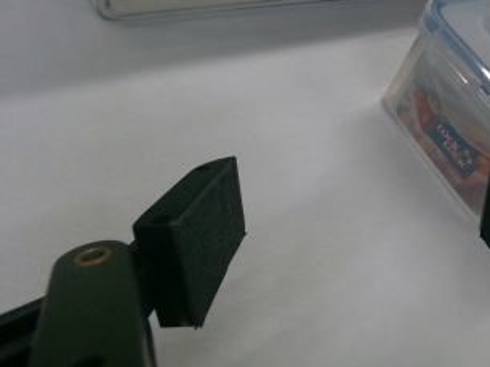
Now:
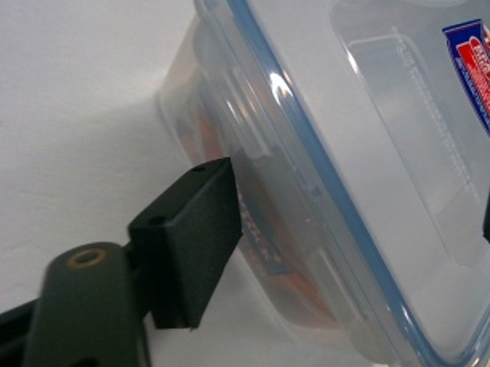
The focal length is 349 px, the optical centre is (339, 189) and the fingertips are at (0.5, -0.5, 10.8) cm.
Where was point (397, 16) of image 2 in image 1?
out of view
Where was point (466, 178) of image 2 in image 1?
out of view
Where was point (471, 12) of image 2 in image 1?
out of view
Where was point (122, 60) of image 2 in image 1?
[365, 85]
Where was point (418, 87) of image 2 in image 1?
out of view
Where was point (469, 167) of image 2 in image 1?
out of view
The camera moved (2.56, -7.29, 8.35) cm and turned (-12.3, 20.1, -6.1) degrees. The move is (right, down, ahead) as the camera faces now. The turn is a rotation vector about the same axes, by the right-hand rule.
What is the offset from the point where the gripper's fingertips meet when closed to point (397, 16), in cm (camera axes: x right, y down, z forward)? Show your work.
Match in image 1: out of view, so can't triangulate
Depth by eye ≈ 10.4 cm
Right of the camera = (x − centre x) × depth / focal length = (397 − 339) × 10.4 / 349 = 1.7 cm
Down from the camera = (y − centre y) × depth / focal length = (16 − 189) × 10.4 / 349 = -5.2 cm
Offset = (right, down, depth) − fingertips = (1.7, -5.2, 10.4) − (0.5, -0.5, 10.8) = (1.2, -4.7, -0.4) cm
Between the fingers? no
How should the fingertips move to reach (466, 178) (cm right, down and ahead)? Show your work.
Match in image 1: out of view, so can't triangulate
Depth by eye ≈ 10.6 cm
Right of the camera = (x − centre x) × depth / focal length = (466 − 339) × 10.6 / 349 = 3.9 cm
Down from the camera = (y − centre y) × depth / focal length = (178 − 189) × 10.6 / 349 = -0.3 cm
Offset = (right, down, depth) − fingertips = (3.9, -0.3, 10.6) − (0.5, -0.5, 10.8) = (3.4, 0.2, -0.2) cm
Between the fingers? maybe
